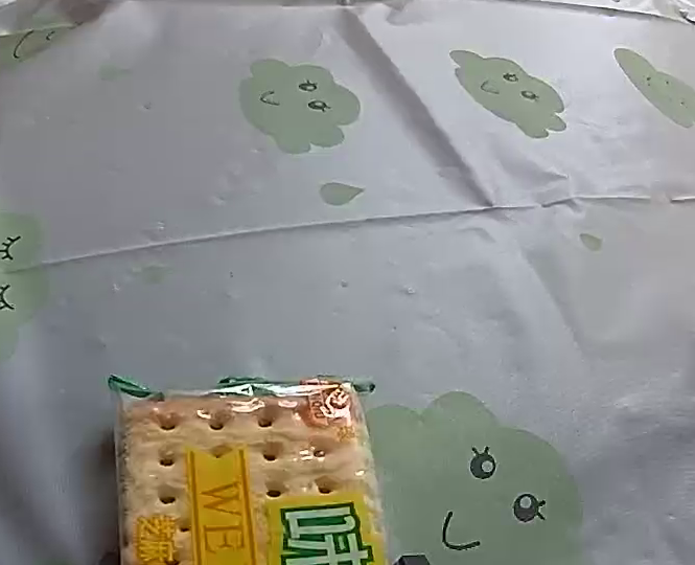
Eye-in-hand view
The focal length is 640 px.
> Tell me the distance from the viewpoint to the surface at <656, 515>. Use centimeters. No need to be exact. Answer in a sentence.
Seen from the camera, the surface at <656, 515> lies at a depth of 14 centimeters.
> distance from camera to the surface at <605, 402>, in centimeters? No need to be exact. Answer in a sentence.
Along the camera's viewing axis, the surface at <605, 402> is 16 centimeters out.
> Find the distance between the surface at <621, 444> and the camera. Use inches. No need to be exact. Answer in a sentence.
The depth of the surface at <621, 444> is 6 inches.
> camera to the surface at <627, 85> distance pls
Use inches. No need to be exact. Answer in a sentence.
The distance from the camera to the surface at <627, 85> is 11 inches.
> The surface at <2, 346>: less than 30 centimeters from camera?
Yes
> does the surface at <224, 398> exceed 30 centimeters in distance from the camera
No
